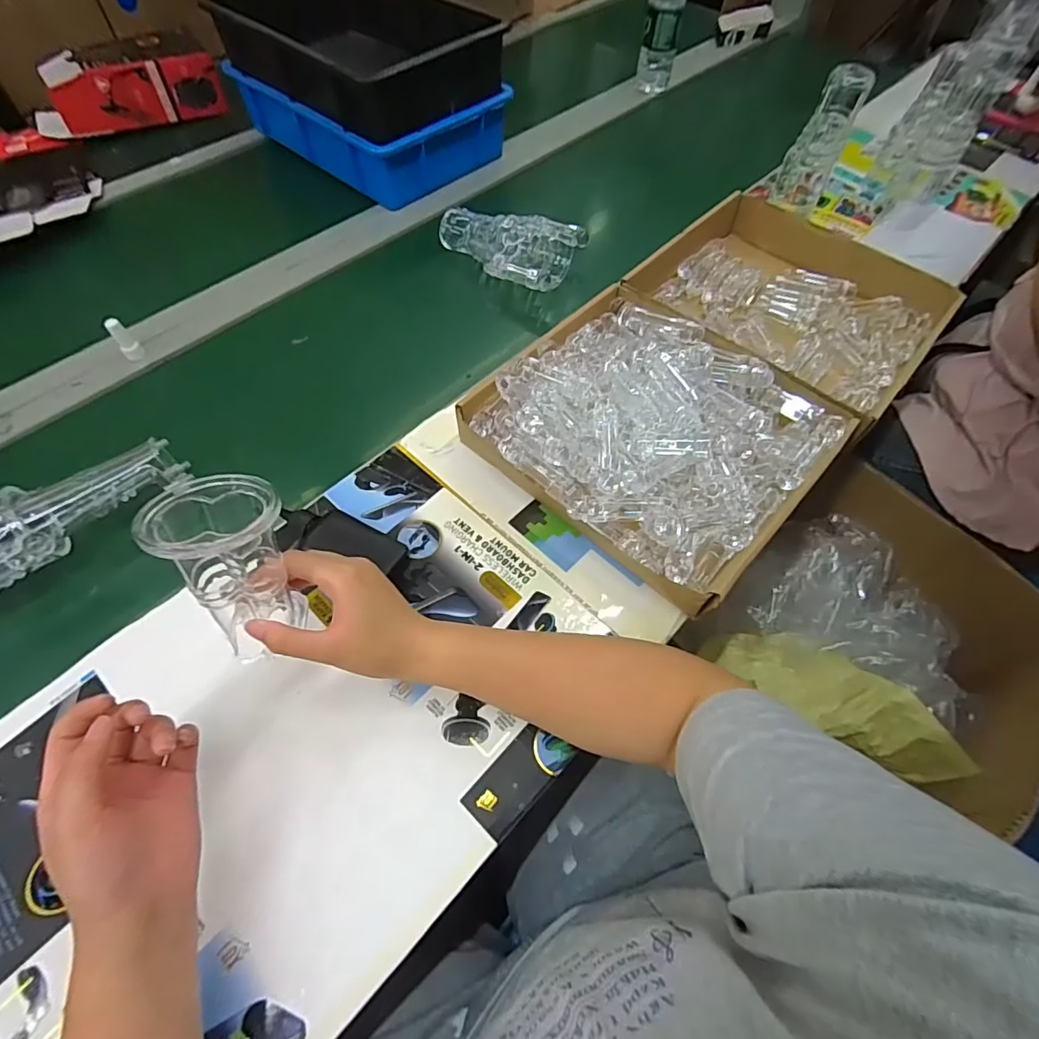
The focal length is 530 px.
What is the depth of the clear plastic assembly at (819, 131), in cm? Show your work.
Edges: (859, 62), (785, 209)
Physical span: about 23.2 cm
Apparent span = sqrt((859 - 785)^2 + (209 - 62)^2) = 165 px
Depth = focal length * physical span / apparent span = 530 * 23.2 / 165 = 74.5 cm
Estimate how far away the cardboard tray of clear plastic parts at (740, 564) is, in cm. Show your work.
Edges: (522, 349), (772, 539)
Physical span: about 31.6 cm
Apparent span = sqrt((772 - 522)^2 + (539 - 349)^2) = 314 px
Depth = focal length * physical span / apparent span = 530 * 31.6 / 314 = 53.3 cm
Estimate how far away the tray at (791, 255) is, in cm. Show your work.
Edges: (680, 232), (915, 363)
Physical span: about 33.4 cm
Apparent span = sqrt((915 - 680)^2 + (363 - 232)^2) = 269 px
Depth = focal length * physical span / apparent span = 530 * 33.4 / 269 = 65.8 cm
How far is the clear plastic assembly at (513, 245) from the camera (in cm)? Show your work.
Edges: (439, 226), (572, 262)
Physical span: about 18.5 cm
Apparent span = sqrt((572 - 439)^2 + (262 - 226)^2) = 138 px
Depth = focal length * physical span / apparent span = 530 * 18.5 / 138 = 71.1 cm
